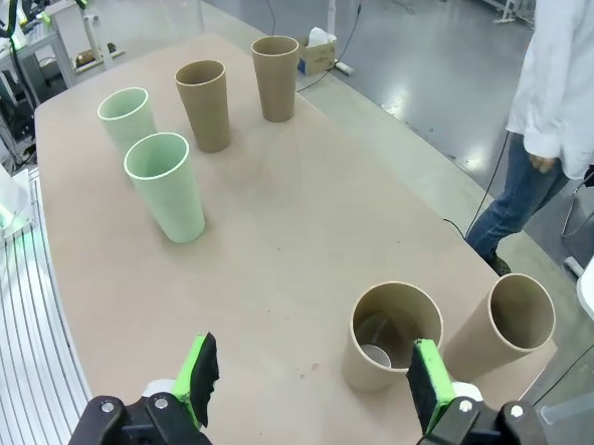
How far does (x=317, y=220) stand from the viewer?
0.57 meters

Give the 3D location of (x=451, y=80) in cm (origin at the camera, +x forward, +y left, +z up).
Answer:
(253.1, -123.3, 113.1)

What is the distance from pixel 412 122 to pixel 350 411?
209.4 cm

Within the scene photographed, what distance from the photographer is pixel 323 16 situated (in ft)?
10.40

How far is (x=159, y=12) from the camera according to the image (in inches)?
137.26

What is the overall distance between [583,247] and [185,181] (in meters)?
2.09

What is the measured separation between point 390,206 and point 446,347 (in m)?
0.25

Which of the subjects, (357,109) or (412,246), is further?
(357,109)

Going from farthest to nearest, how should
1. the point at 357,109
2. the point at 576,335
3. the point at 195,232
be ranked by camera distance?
1. the point at 357,109
2. the point at 576,335
3. the point at 195,232

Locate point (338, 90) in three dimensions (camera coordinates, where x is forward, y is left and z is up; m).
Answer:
(2.373, -0.288, 0.914)

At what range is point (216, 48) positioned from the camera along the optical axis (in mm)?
938

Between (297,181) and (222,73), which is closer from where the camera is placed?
(222,73)

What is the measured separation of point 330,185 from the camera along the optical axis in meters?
0.62

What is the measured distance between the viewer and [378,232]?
557mm

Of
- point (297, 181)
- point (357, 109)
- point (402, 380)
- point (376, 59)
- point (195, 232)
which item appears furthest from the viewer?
point (376, 59)

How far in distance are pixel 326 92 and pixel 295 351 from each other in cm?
219.1

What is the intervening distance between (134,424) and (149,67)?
1.02 m

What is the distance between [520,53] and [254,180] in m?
3.84

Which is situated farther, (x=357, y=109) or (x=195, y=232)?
(x=357, y=109)

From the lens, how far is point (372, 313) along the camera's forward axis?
36.7 centimetres

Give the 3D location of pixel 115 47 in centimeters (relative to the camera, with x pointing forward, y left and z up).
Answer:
(292.1, 176.8, 173.0)

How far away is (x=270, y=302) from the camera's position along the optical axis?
48.7cm

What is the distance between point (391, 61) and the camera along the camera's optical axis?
8.707 feet
